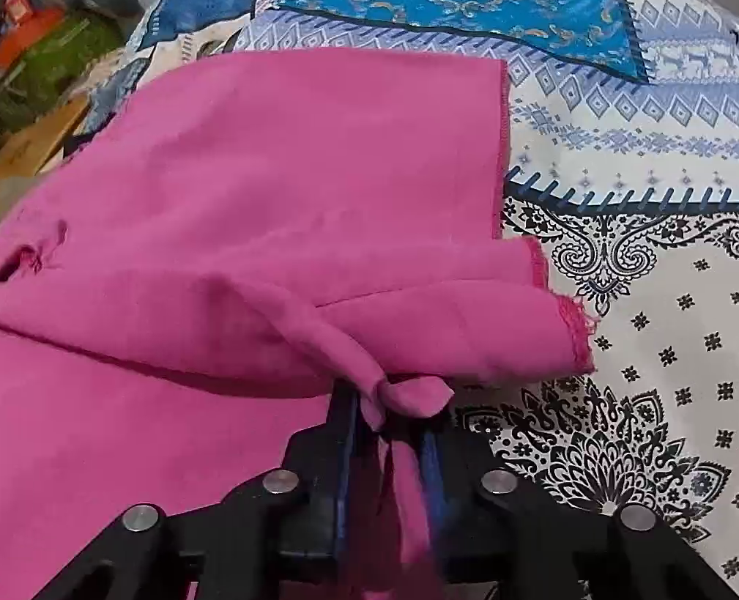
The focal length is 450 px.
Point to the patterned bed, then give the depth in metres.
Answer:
(690,256), 0.155 metres

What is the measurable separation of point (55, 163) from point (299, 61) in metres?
0.47

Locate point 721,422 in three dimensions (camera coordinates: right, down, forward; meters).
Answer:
(0.121, 0.043, 0.117)

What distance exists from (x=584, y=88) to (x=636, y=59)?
6.5 cm

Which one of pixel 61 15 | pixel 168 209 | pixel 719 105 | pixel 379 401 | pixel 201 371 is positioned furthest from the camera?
pixel 61 15

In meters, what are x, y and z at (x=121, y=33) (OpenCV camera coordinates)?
(-0.979, -1.026, 1.346)

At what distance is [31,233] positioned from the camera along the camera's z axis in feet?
0.54

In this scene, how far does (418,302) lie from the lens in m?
0.11

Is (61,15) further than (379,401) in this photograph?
Yes

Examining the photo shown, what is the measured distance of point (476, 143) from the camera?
0.19m

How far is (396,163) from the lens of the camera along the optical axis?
18.2cm

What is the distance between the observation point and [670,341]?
14.3 cm

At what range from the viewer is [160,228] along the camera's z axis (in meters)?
0.15

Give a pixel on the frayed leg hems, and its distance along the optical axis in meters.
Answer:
[494,146], 0.193 meters

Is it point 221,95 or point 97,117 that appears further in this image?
point 97,117

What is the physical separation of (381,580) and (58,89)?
5.355 feet

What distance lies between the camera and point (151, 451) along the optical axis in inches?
4.50

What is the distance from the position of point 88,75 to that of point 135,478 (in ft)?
3.71

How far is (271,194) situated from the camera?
0.551ft
